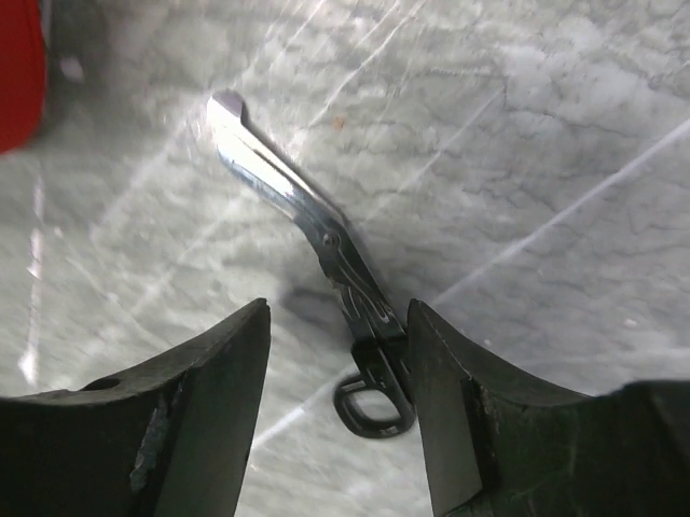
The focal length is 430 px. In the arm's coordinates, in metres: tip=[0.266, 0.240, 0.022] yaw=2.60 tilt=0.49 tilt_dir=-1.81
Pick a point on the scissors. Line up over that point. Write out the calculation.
Scissors: at (380, 349)
Spot straight below the gripper: (341, 300)
Gap right in the image ≈ 0.015 m
Gap up in the image ≈ -0.020 m
Image right, in the arm's axes = (cos(yaw), sin(yaw)) = (cos(2.60), sin(2.60)) = (-0.857, 0.516)
Image up, in the arm's axes = (-sin(yaw), cos(yaw)) = (-0.516, -0.857)
Move = gap right × image right + gap up × image up = 0.015 × (-0.857, 0.516) + (-0.020) × (-0.516, -0.857) = (-0.003, 0.025) m
Target = tip + move = (0.266, 0.240) + (-0.003, 0.025) = (0.263, 0.265) m
Length of the move = √((-0.003)² + 0.025²) = 0.025 m
Lined up already (within 0.02 m)? 0.025 ≥ 0.02, so no
